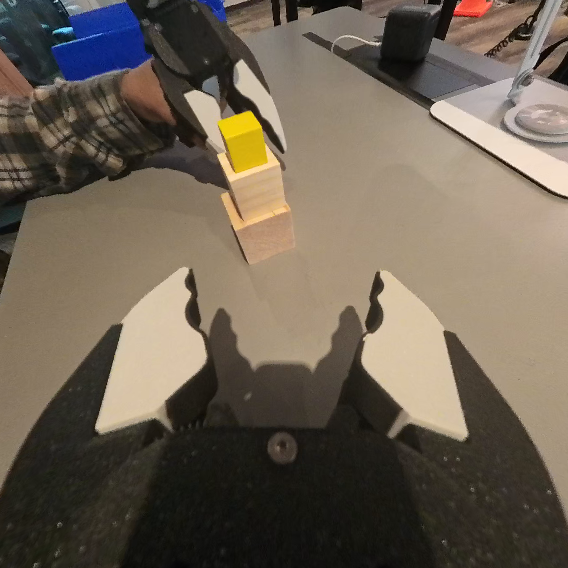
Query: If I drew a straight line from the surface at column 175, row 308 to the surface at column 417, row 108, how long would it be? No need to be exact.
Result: 0.44 meters.
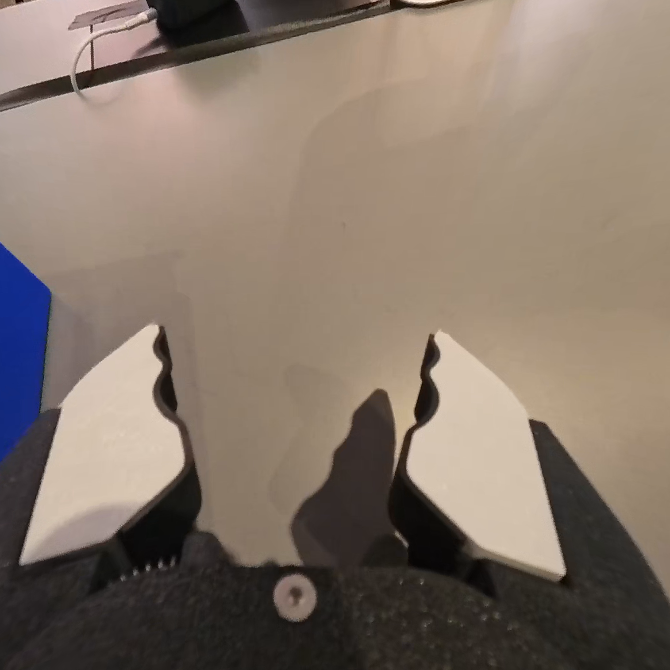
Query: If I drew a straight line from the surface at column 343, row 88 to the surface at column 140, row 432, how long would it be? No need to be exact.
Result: 0.30 meters.
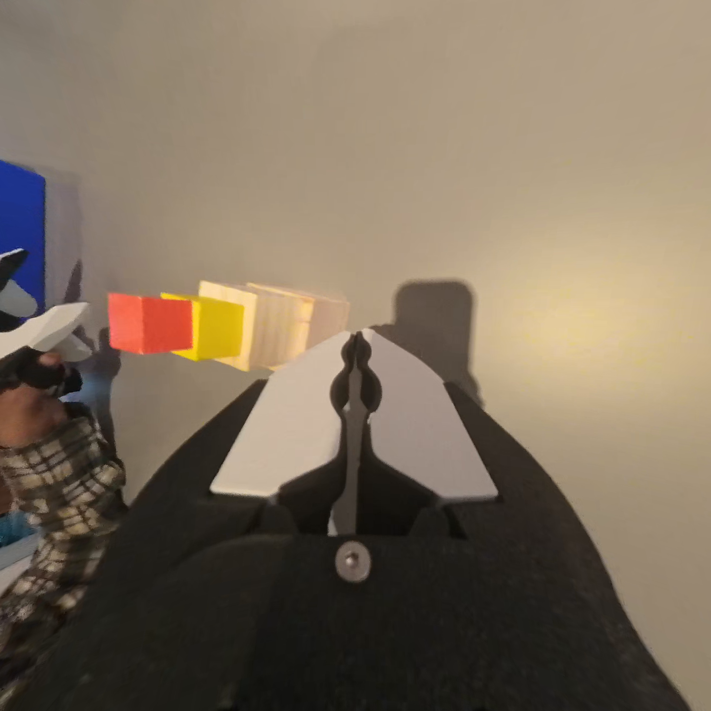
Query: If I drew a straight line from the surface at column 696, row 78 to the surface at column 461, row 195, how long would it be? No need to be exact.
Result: 0.10 meters.
